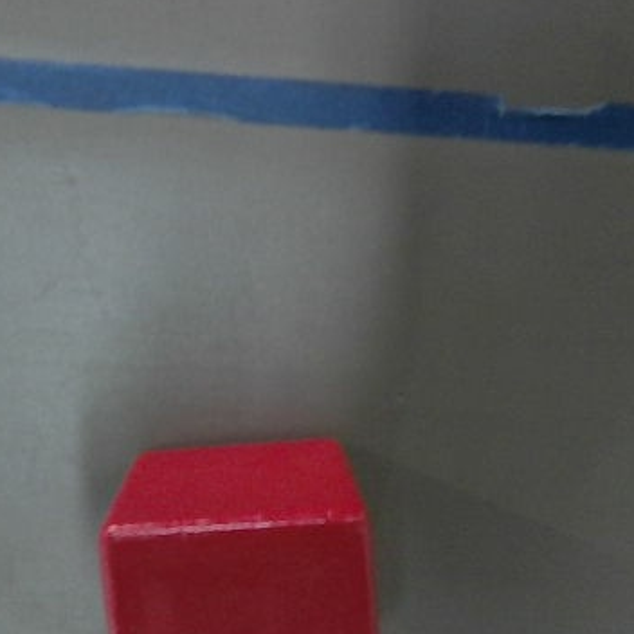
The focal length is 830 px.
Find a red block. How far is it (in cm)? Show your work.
Pixel: (235, 548)
Edge pixels: (109, 613), (373, 593)
Size in pixels = √((373 − 109)² + (613 − 593)²) = 265 px
Physical size ≈ 4.6 cm
Distance from the camera = focal length × physical size / size in pixels = 830 × 4.6 / 265 = 14.4 cm
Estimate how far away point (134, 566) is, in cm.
14.4
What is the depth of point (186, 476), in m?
0.171
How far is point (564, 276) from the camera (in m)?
0.182
